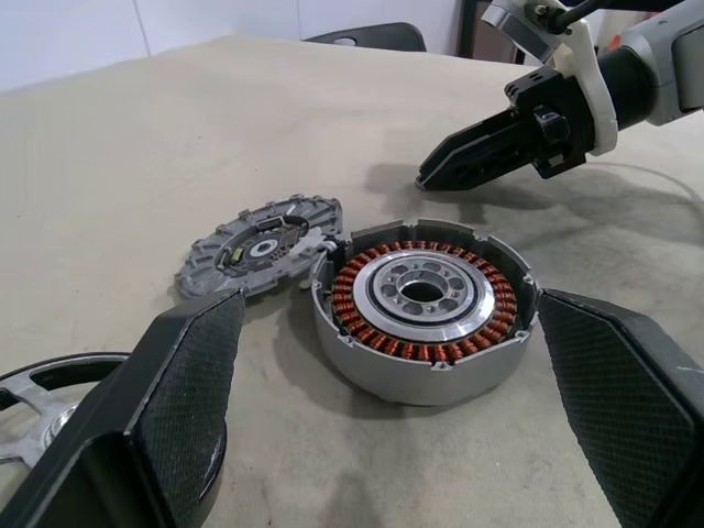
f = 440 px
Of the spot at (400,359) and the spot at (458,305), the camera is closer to the spot at (400,359).
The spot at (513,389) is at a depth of 162 mm.
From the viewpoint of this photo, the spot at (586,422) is 79 mm away.
